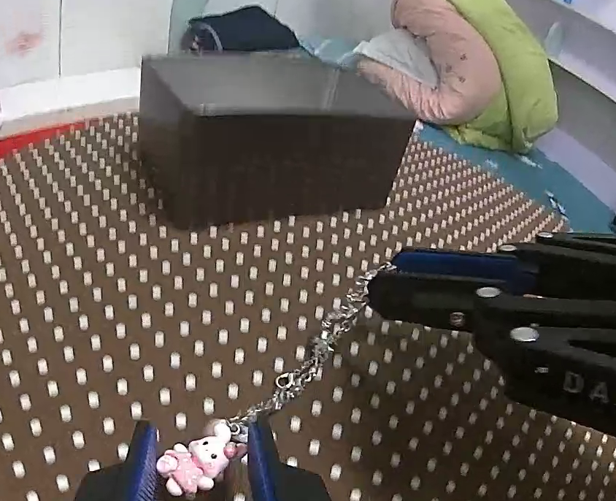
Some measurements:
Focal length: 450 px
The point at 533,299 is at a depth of 12.4cm.
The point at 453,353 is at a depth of 21.2cm.
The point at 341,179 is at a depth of 26.0cm.
